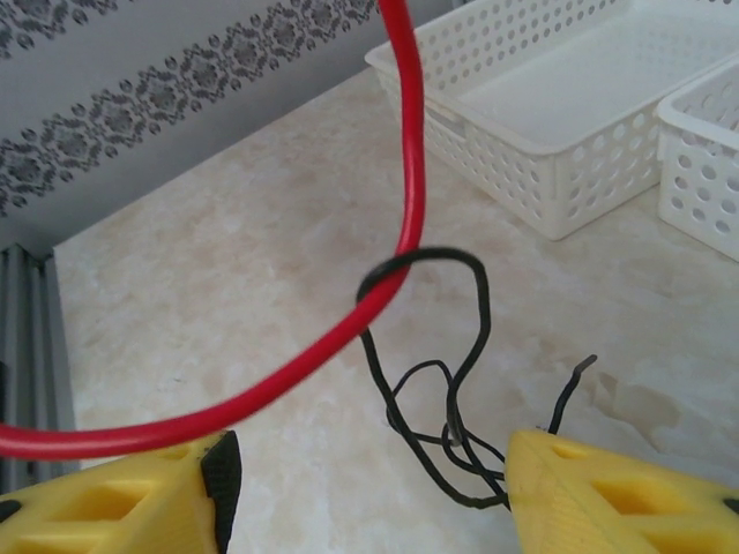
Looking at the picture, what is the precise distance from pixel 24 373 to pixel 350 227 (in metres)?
0.311

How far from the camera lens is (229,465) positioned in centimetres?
8.8

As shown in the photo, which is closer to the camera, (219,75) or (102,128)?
(102,128)

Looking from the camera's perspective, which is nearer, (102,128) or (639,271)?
(639,271)

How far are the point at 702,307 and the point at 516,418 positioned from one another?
12.3 cm

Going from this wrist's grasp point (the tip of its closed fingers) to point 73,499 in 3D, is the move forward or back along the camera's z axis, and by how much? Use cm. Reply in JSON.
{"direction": "back", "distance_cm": 2.7}

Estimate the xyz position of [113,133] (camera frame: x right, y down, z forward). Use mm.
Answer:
(-313, -182, 550)

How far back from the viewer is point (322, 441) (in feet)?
0.856

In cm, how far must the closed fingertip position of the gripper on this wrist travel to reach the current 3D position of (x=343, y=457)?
16.9

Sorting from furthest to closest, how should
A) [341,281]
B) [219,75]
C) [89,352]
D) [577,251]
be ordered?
1. [219,75]
2. [89,352]
3. [341,281]
4. [577,251]

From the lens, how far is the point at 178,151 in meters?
0.599

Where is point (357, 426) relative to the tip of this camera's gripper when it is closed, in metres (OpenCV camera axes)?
(-0.008, 0.048, 0.168)

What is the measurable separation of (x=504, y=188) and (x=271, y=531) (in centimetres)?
26.4

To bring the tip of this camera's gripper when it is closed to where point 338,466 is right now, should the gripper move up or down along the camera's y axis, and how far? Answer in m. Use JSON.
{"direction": "down", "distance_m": 0.066}

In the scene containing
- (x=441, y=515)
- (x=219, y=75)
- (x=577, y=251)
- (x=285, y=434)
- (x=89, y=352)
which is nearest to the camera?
(x=441, y=515)

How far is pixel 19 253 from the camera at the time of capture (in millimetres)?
543

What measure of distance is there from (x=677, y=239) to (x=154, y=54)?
56.7 cm

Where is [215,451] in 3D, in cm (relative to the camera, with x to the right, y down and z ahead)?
(-2.8, 3.1, 8.1)

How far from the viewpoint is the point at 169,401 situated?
314mm

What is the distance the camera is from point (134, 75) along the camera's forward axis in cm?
53.1

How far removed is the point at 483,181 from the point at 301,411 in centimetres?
21.7

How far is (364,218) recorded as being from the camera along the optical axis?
1.282 feet

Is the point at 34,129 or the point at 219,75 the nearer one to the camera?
the point at 34,129

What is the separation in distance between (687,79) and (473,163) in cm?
13.9

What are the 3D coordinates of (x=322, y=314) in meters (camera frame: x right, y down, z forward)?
(-0.034, 0.023, 0.328)

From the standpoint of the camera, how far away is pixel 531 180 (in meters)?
0.286

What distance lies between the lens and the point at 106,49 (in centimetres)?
50.5
